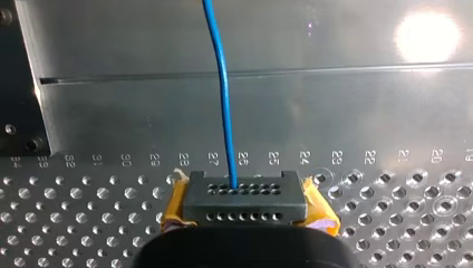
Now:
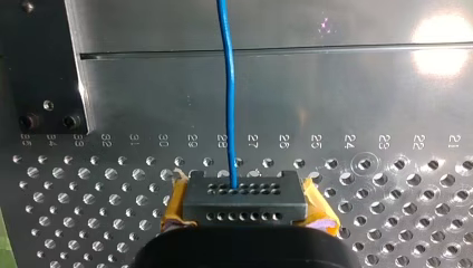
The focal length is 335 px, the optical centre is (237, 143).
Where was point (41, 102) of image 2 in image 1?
[4, 126]
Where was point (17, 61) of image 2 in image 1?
out of view
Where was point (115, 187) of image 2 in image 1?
[81, 205]
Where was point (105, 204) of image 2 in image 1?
[72, 222]
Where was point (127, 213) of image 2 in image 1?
[94, 231]
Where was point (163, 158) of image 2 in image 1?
[126, 177]
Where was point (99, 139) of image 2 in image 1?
[63, 160]
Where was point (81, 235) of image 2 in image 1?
[51, 252]
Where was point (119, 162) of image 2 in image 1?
[84, 182]
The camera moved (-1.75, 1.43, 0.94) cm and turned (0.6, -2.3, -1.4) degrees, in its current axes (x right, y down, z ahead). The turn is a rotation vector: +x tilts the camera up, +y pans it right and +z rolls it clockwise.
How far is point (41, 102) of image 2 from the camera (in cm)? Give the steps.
In image 1: (4, 126)
Lens distortion: small
Corrected for the turn = (4, 126) rotated by (-0.6, 2.3, 1.4) degrees = (24, 125)
Disparity in y = 125 - 102 = 23 px
Pixels from centre = 125 - 143 = -18 px
Depth = (focal length · move down - pixels from centre · move ahead) / disparity = (335 · 1.43 - (-18) · 0.94) / 23 = (479.05 - (-16.92)) / 23 = 495.97 / 23 = 21.6 cm
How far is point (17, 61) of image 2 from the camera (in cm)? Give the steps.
In image 1: out of view, so can't triangulate
Depth by eye ≈ 21.6 cm
